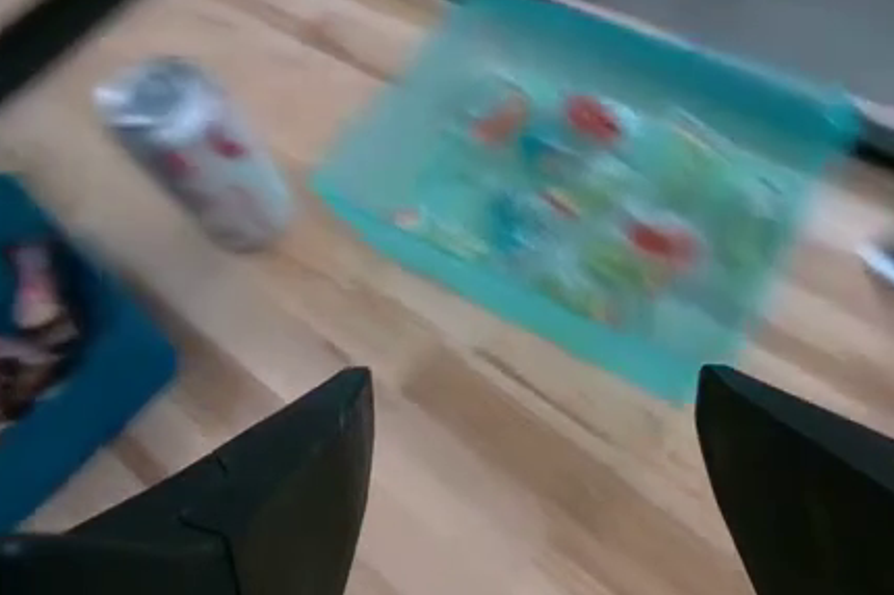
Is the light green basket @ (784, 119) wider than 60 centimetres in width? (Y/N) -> N.
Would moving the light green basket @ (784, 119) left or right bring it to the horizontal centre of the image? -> left
